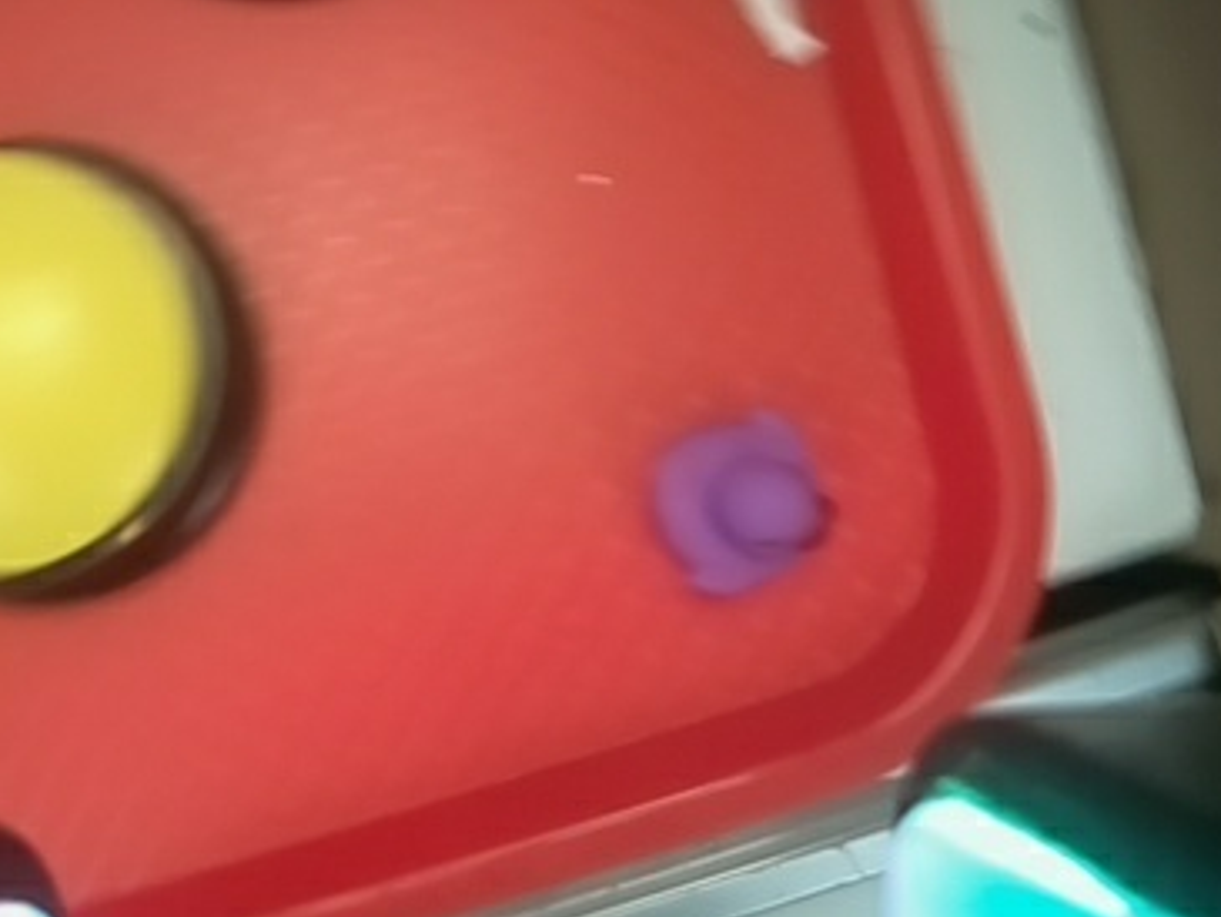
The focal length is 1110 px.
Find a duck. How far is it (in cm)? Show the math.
Location: (744, 507)
Endpoints: (700, 428), (775, 578)
Apparent size = √((775 − 700)² + (578 − 428)²) = 168 px
True size ≈ 3.2 cm
Distance from the camera = focal length × true size ÷ apparent size = 1110 × 3.2 ÷ 168 = 21.1 cm
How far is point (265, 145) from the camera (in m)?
0.223
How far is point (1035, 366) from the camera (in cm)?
23.7
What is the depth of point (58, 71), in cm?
22.0
